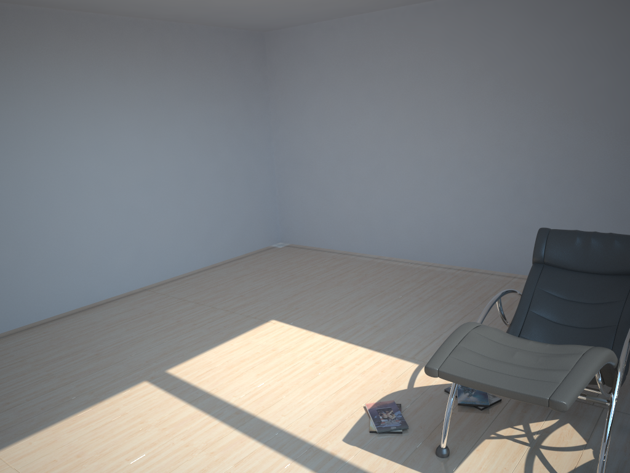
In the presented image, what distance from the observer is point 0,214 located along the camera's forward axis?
4916mm

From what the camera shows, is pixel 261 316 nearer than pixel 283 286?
Yes

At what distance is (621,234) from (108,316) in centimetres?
452

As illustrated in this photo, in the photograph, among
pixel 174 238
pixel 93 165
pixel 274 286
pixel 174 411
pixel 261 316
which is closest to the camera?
pixel 174 411

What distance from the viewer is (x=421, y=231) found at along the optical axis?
6.47 m

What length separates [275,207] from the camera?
25.6 feet

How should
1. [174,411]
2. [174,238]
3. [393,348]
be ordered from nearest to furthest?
1. [174,411]
2. [393,348]
3. [174,238]

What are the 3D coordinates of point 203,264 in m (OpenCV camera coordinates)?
(-1.40, 0.35, 6.83)

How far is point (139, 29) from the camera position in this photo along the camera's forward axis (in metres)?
5.84

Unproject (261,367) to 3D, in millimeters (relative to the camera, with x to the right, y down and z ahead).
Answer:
(-407, 989, 4126)

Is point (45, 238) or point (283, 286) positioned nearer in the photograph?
point (45, 238)

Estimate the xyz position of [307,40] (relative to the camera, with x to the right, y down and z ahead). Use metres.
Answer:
(-0.09, -2.47, 6.91)

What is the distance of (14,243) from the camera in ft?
16.5

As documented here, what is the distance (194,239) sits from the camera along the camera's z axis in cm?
669

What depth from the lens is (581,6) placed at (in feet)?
16.3

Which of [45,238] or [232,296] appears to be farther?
[232,296]

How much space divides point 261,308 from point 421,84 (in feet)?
9.97

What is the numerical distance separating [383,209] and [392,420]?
3.77 metres

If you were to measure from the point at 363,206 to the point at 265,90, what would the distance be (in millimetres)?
2122

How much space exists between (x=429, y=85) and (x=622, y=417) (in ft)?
13.0

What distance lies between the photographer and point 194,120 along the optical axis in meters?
6.51

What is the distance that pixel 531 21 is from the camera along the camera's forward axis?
5.25 m

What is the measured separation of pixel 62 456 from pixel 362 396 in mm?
1846
